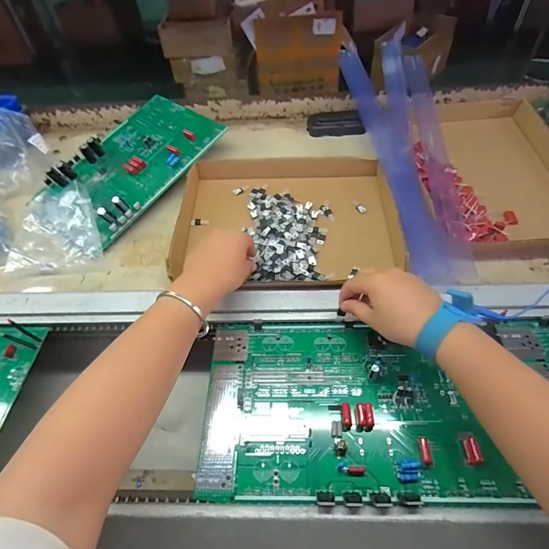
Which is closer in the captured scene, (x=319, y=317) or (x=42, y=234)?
(x=319, y=317)

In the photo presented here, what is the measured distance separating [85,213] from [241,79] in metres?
2.430

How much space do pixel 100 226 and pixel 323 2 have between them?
101.45 inches

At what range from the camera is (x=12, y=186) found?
62.4cm

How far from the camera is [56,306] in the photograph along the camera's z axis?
463 mm

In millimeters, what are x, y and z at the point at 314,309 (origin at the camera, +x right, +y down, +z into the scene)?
(49, 43, 442)

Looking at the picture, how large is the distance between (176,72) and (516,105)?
239.6 cm

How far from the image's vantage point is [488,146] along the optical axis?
0.646m

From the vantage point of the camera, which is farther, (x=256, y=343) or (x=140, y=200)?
(x=140, y=200)

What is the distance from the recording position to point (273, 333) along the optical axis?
0.432 metres

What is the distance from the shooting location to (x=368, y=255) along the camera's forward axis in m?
0.499

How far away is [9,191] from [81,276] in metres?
0.258

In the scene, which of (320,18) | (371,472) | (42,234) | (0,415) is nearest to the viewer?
(371,472)

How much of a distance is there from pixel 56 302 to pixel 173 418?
218mm

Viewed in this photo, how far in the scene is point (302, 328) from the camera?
43.5 cm

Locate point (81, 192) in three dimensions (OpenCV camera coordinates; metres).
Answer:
(-0.301, -0.127, 0.555)

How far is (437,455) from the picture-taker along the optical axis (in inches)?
13.28

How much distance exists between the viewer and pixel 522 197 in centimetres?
55.8

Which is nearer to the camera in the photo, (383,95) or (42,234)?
(42,234)

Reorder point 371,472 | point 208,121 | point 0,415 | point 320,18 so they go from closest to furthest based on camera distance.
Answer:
1. point 371,472
2. point 0,415
3. point 208,121
4. point 320,18

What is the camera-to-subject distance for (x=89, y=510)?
24.4 centimetres

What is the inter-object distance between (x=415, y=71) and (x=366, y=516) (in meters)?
0.742

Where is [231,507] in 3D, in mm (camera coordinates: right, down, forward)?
(-39, 208, 317)
